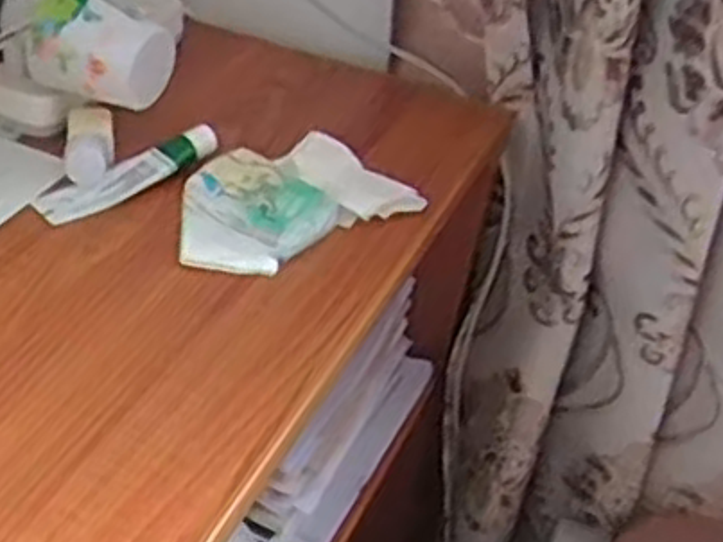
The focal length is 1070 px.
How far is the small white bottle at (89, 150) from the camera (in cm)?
62.3
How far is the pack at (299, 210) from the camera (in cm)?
60.0
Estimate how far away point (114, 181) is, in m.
0.610
